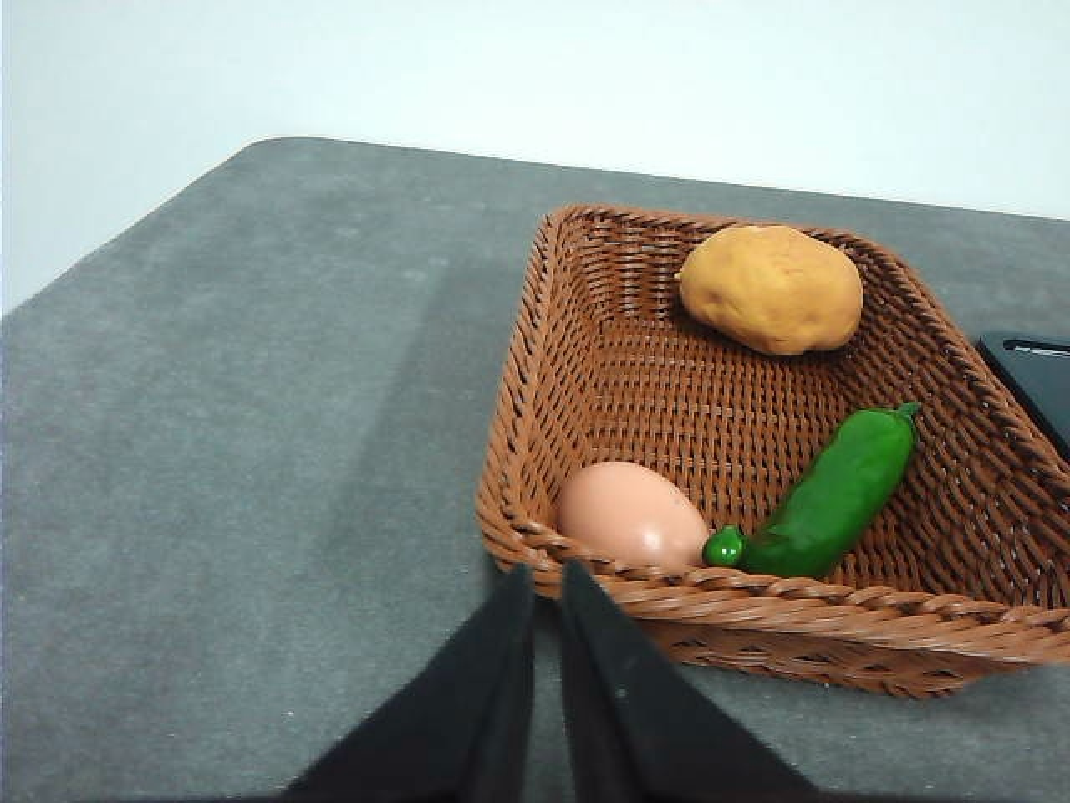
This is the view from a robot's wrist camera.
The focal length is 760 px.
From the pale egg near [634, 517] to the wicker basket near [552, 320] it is 11.6 cm.
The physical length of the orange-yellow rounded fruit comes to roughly 9.2 cm.
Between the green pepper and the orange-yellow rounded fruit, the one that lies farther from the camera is the orange-yellow rounded fruit.
